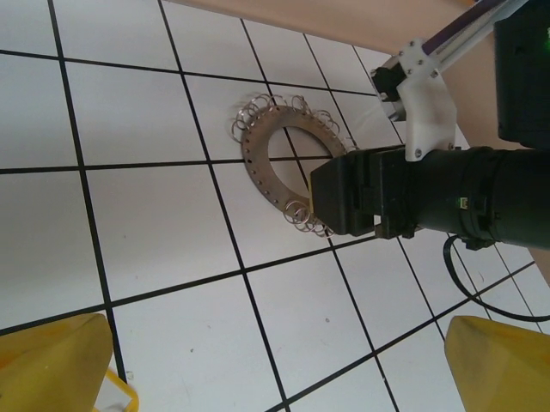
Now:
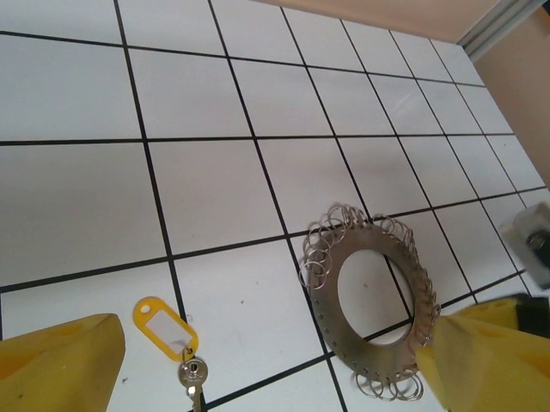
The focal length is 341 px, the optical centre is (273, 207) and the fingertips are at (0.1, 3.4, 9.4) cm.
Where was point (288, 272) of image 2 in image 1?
[243, 311]
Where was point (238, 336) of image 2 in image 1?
[186, 389]
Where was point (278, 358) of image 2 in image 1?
[232, 409]
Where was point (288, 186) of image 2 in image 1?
[244, 214]
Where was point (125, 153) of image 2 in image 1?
[58, 183]
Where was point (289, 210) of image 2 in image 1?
[244, 245]
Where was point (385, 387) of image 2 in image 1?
out of view
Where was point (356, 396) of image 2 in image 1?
out of view
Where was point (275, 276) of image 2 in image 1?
[229, 317]
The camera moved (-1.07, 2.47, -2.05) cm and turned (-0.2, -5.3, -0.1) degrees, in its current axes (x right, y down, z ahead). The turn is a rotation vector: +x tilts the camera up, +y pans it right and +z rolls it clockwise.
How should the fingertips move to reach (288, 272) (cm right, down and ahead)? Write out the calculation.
Match in image 1: (243, 311)
Lens distortion: small
With the camera's turn undone = (243, 311) rotated by (0.2, 5.3, 0.1) degrees = (274, 309)
Disparity in y = 309 - 272 = 37 px
Pixels from centre = 309 - 207 = 102 px
Depth = (focal length * move down - pixels from centre * move ahead) / disparity = (341 * 2.47 - 102 * (-2.05)) / 37 = (842.27 - (-209.1)) / 37 = 1051.37 / 37 = 28.4 cm
Right of the camera = (x - centre x) * depth / focal length = (288 - 273) * 28.4 / 341 = 1.2 cm
Down from the camera = (y - centre y) * depth / focal length = (272 - 207) * 28.4 / 341 = 5.4 cm
From the fingertips = (right, down, depth) - fingertips = (1.2, 5.4, 28.4) - (0.1, 3.4, 9.4) = (1.1, 2.0, 19.0) cm
Between the fingers? no
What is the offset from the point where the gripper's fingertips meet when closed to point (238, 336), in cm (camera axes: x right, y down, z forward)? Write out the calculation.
Match in image 1: (186, 389)
Lens distortion: small
With the camera's turn undone = (186, 389) rotated by (0.2, 5.3, 0.1) degrees = (219, 384)
Disparity in y = 384 - 336 = 48 px
Pixels from centre = 384 - 207 = 177 px
Depth = (focal length * move down - pixels from centre * move ahead) / disparity = (341 * 2.47 - 177 * (-2.05)) / 48 = (842.27 - (-362.85)) / 48 = 1205.12 / 48 = 25.1 cm
Right of the camera = (x - centre x) * depth / focal length = (238 - 273) * 25.1 / 341 = -2.6 cm
Down from the camera = (y - centre y) * depth / focal length = (336 - 207) * 25.1 / 341 = 9.5 cm
From the fingertips = (right, down, depth) - fingertips = (-2.6, 9.5, 25.1) - (0.1, 3.4, 9.4) = (-2.7, 6.1, 15.7) cm
Between the fingers? no
